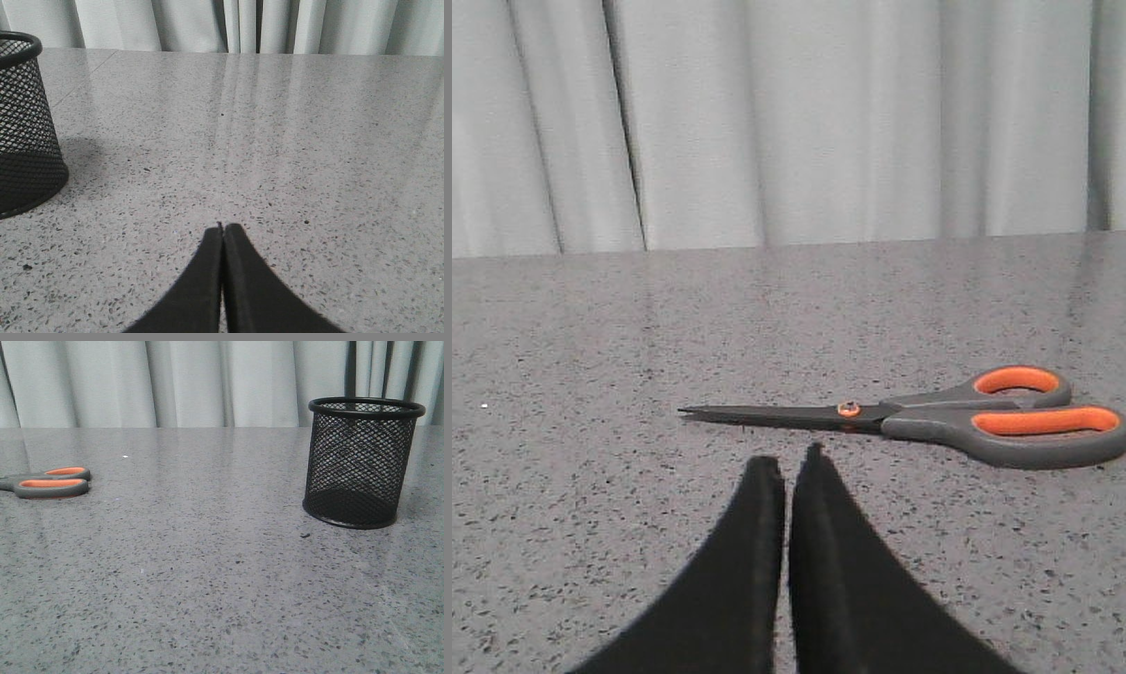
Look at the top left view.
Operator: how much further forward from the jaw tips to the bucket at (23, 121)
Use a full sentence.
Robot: Projected onto the approach axis, the distance from the fingertips to the bucket at (23, 121) comes to 10.6cm.
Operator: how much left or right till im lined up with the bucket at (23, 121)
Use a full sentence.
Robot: The lateral offset of the bucket at (23, 121) from the gripper fingertips is 12.1cm to the left.
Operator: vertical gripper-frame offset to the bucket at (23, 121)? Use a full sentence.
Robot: In the wrist view, the vertical jog that puts the tool tip in line with the bucket at (23, 121) is 1.9cm up.
